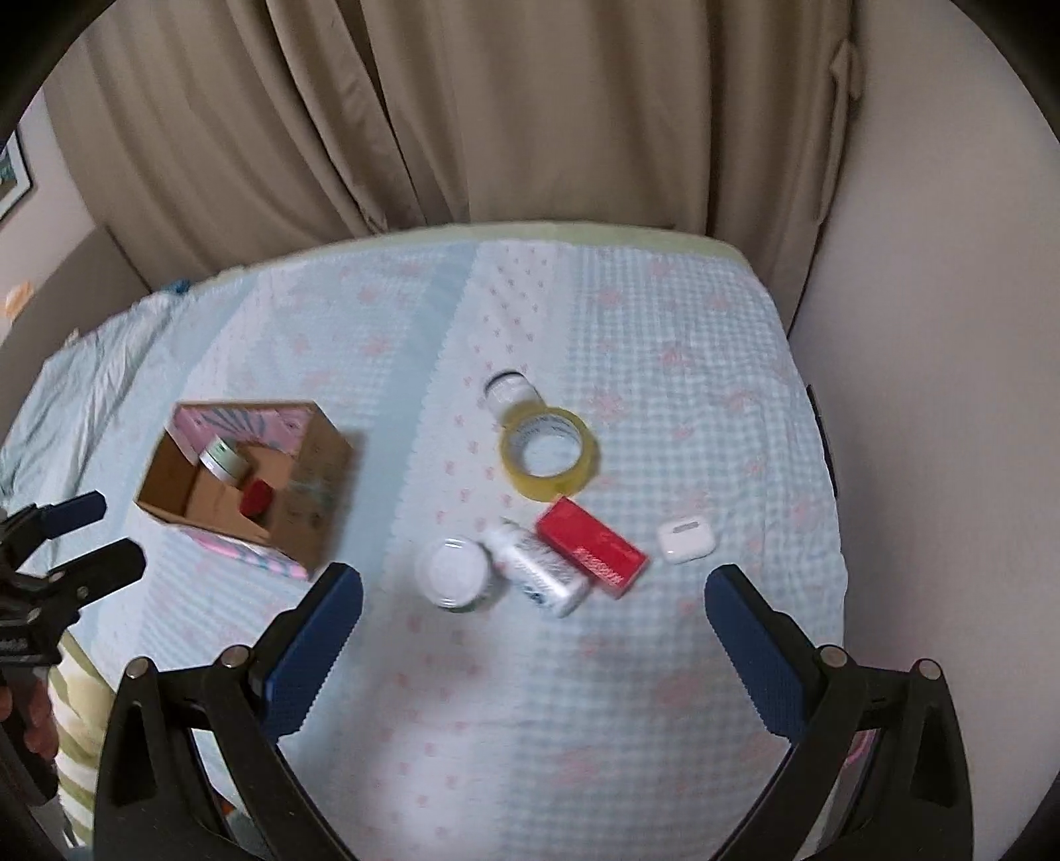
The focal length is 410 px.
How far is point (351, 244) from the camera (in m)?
0.74
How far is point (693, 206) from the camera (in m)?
0.64
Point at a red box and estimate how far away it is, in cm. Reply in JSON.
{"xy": [591, 547], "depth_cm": 34.7}
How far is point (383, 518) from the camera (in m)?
0.42
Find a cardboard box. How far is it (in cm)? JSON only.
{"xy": [318, 484], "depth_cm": 40.3}
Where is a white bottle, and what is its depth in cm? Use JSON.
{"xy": [538, 570], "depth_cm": 34.0}
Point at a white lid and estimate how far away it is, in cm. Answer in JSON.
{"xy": [454, 573], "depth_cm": 34.5}
